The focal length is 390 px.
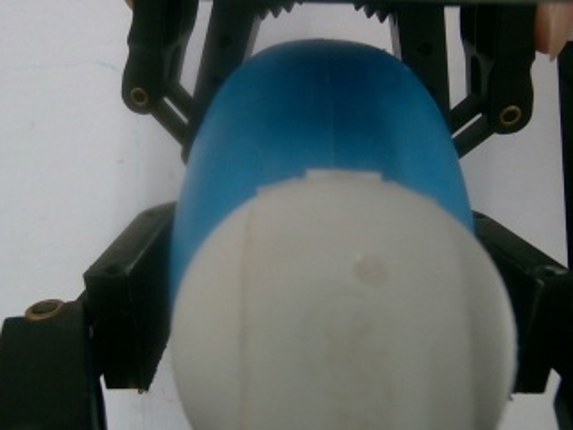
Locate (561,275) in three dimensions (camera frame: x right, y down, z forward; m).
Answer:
(0.047, 0.010, 0.068)

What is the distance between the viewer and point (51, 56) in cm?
28.6

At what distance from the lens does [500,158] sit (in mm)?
277

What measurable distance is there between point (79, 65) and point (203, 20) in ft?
0.33

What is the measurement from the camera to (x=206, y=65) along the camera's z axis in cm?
9.7

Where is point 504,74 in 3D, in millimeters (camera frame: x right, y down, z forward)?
(51, -33, 93)

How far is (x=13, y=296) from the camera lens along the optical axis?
10.96 inches

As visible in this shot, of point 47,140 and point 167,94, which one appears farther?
point 47,140

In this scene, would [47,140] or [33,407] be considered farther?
[47,140]

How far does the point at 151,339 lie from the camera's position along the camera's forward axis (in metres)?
0.08

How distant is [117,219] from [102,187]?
26 mm

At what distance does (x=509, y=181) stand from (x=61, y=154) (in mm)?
324

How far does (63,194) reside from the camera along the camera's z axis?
0.922 feet

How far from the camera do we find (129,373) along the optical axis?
0.07m

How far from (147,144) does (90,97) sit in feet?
0.19

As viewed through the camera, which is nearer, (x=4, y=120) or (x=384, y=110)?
(x=384, y=110)

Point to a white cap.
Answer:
(342, 310)

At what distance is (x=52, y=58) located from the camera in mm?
286
